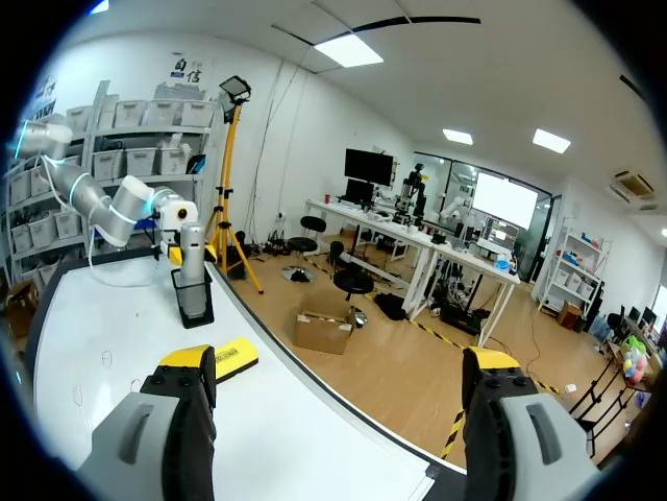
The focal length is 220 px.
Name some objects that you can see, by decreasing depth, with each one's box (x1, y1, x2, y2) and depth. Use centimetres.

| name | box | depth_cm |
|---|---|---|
| black monitor | [345, 148, 393, 186] | 229.3 |
| black stool | [281, 216, 326, 282] | 214.3 |
| yellow tripod | [206, 103, 264, 294] | 174.1 |
| white desk | [305, 199, 433, 312] | 171.3 |
| white projection screen | [472, 172, 538, 229] | 142.4 |
| white storage bin | [159, 148, 189, 175] | 131.4 |
| cardboard box | [293, 293, 354, 354] | 128.6 |
| white storage bin | [181, 100, 215, 127] | 124.4 |

